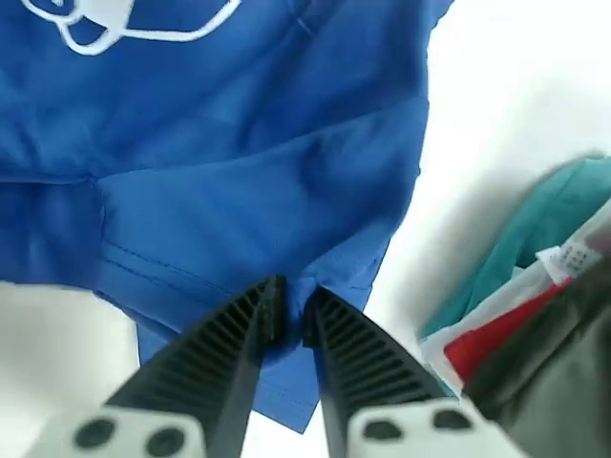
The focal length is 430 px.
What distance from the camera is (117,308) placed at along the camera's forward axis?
245 mm

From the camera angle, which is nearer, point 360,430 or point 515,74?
point 360,430

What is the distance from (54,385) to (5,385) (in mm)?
30

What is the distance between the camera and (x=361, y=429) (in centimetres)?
7.4

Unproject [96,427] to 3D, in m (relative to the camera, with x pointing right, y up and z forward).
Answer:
(-0.036, -0.033, 0.072)

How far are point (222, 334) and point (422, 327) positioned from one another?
0.575 ft

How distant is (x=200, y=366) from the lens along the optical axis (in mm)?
94

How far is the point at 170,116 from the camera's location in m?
0.21

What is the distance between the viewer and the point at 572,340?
6.95 inches

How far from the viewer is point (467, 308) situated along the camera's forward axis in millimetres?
236

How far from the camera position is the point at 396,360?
9.7 cm

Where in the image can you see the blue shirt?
(238, 181)

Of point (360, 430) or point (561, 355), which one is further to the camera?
point (561, 355)

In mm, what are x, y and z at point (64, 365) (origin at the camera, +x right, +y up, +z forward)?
(-146, -80, 251)

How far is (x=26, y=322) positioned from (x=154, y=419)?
220 mm

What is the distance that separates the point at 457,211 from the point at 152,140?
6.52 inches

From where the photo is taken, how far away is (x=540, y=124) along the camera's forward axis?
0.758 feet

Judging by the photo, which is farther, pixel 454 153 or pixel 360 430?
pixel 454 153
